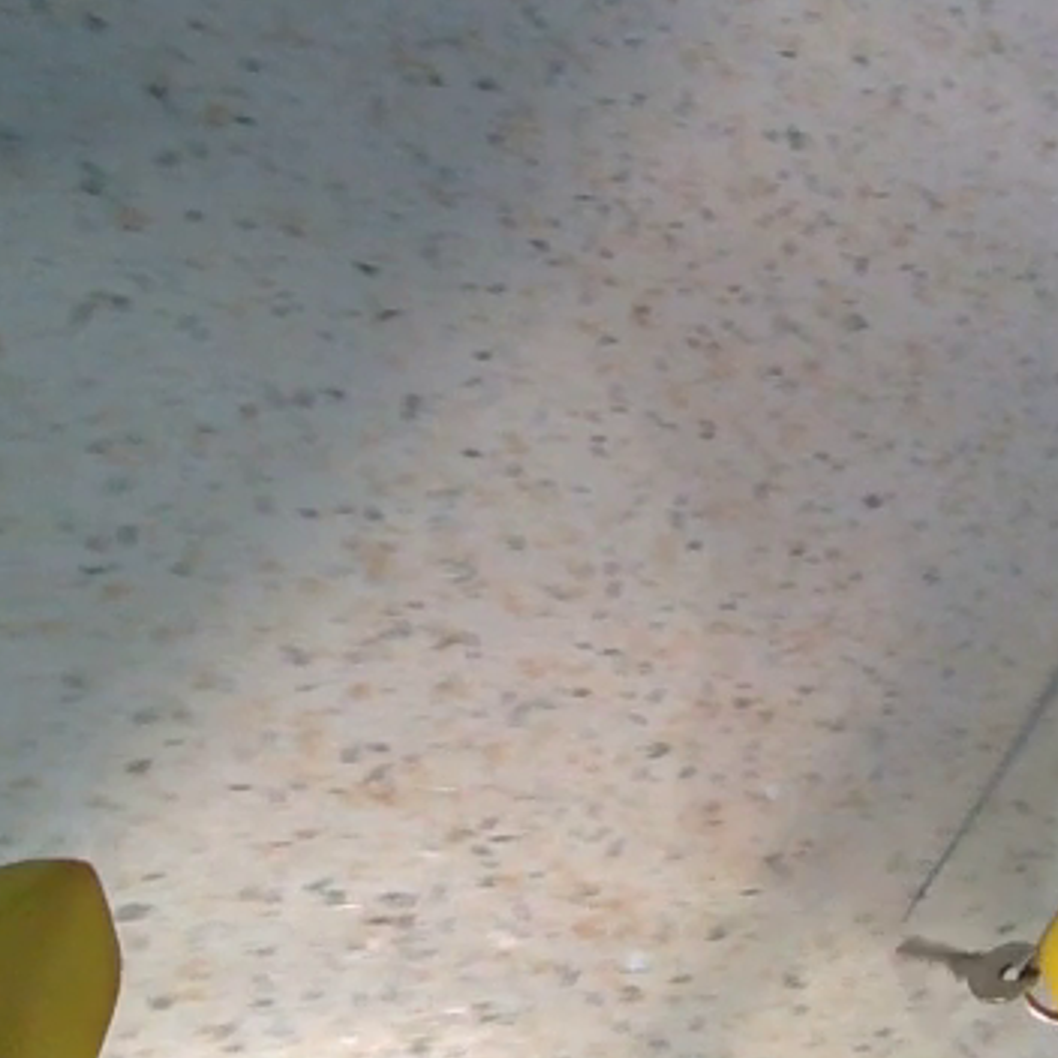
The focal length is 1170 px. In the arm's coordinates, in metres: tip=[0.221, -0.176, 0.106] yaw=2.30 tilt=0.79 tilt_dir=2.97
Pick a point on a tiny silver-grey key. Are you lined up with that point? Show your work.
Tiny silver-grey key: pixel (981, 969)
Where the gripper would land, going straight down: (253, 728)
Offset right in the picture ≈ 0.164 m
Offset up in the picture ≈ -0.074 m
Picture right, in the arm's axes = (cos(yaw), sin(yaw)) = (cos(2.30), sin(2.30)) = (-0.666, 0.746)
Picture up, in the arm's axes = (-sin(yaw), cos(yaw)) = (-0.746, -0.666)
Move = offset right × picture right + offset up × picture up = 0.164 × (-0.666, 0.746) + (-0.074) × (-0.746, -0.666) = (-0.054, 0.172) m
New position = tip + move = (0.221, -0.176) + (-0.054, 0.172) = (0.167, -0.004) m
Distance to move = √((-0.054)² + 0.172²) = 0.180 m
Lined up (within 0.02 m)? 0.180 ≥ 0.02, so no
